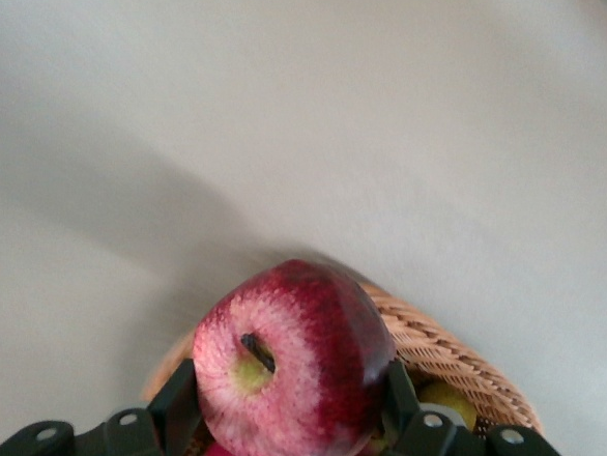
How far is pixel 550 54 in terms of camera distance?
0.325 meters

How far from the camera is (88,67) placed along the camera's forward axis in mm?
275

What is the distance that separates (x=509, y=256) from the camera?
1.154 ft

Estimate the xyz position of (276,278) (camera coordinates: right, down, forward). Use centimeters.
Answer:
(-0.9, 1.7, 13.7)

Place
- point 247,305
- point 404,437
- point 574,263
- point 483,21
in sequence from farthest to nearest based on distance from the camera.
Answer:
point 574,263 > point 483,21 > point 247,305 > point 404,437

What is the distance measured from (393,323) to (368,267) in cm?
6.3

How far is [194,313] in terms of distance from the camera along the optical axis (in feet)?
1.035

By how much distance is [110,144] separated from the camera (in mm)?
285

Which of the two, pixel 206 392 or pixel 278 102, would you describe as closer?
pixel 206 392

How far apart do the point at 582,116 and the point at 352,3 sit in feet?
0.724

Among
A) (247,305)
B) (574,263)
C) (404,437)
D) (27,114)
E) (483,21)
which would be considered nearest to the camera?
(404,437)

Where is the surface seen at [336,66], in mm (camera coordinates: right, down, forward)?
(24, -119, 300)

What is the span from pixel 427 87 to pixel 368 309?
9.18 inches

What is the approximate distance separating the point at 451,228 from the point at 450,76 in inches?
4.83

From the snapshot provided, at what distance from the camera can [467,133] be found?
325 mm

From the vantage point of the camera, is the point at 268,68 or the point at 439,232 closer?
the point at 268,68

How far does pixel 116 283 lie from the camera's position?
302mm

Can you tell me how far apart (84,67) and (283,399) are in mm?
262

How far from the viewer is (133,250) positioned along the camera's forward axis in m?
0.300

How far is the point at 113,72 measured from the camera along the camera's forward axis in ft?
0.912

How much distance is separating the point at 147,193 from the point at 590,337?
0.429 metres

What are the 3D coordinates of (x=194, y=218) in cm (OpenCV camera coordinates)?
(-8.1, -0.7, 30.3)
